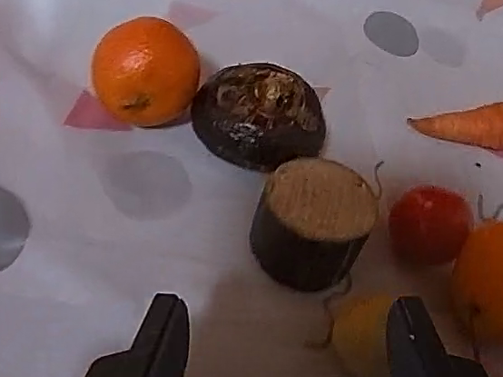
Prompt: bigger irl: the orange located at [145, 63] or the tomato located at [428, 223]?
[A] the tomato
[B] the orange
Response: B

Prompt: Moving the orange located at [145, 63] toward the tomato located at [428, 223]: up or down, as seen in the picture?
[A] up
[B] down
Response: B

Prompt: The tomato located at [428, 223] stays put; if you carried the orange located at [145, 63] there, would you move it right or left across the image?
[A] left
[B] right
Response: B

